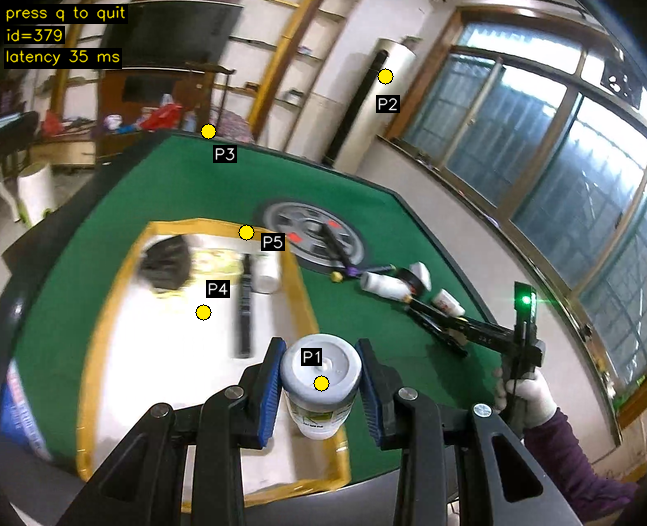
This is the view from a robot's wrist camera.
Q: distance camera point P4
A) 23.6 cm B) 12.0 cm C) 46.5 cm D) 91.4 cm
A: A)
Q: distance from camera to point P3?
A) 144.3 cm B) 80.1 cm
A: A)
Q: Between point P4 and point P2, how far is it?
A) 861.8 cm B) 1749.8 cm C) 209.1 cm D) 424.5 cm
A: C)
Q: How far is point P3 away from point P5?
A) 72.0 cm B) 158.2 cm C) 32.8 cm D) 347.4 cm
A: B)
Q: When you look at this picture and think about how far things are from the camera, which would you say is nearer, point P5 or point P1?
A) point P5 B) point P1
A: B)
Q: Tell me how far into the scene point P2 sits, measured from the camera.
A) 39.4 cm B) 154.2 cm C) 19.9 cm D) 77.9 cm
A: B)
